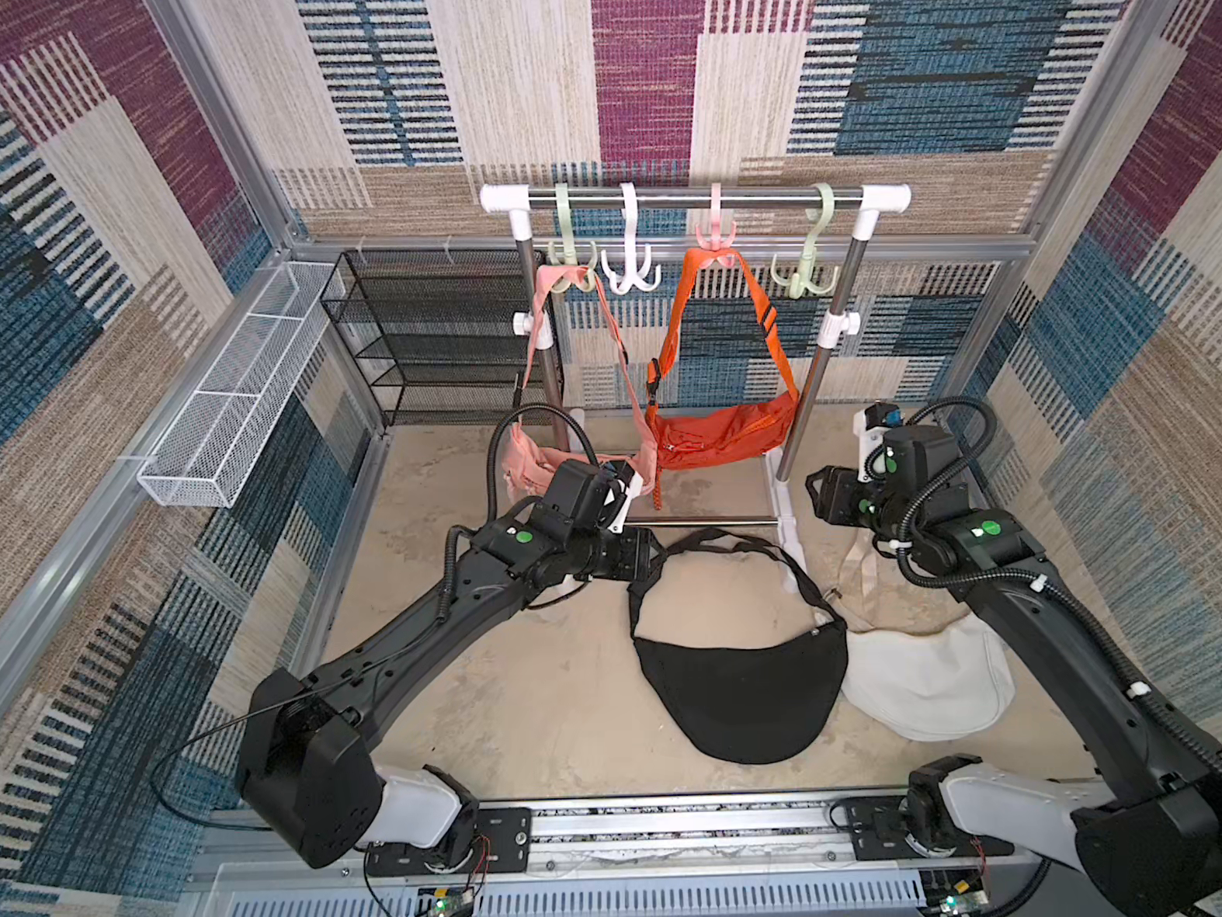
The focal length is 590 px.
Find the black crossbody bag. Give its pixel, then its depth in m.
(751, 703), 0.829 m
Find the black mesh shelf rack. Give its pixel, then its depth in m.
(448, 320), 1.092 m
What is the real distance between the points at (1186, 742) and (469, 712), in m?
0.787
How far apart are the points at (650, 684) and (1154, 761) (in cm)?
57.5
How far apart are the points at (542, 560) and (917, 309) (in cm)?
88.8
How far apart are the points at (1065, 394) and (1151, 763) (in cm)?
67.3
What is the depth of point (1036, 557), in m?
0.507
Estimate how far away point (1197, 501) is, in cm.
69.3
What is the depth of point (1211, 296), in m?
0.669
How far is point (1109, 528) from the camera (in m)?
0.832
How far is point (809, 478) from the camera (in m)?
0.767
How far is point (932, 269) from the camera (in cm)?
102.3
